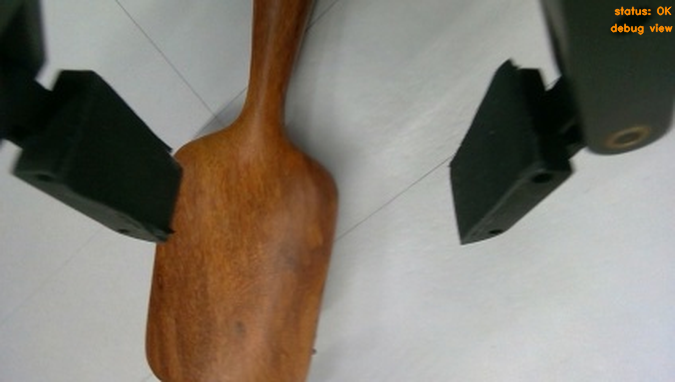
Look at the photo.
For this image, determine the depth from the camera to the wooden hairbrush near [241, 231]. 0.149 meters.
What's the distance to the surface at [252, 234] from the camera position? 0.149 meters.
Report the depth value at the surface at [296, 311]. 0.156 meters.
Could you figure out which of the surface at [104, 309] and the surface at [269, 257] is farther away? The surface at [104, 309].
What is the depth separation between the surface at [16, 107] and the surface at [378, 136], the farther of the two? 0.113 meters.
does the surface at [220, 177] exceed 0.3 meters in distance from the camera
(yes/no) No.
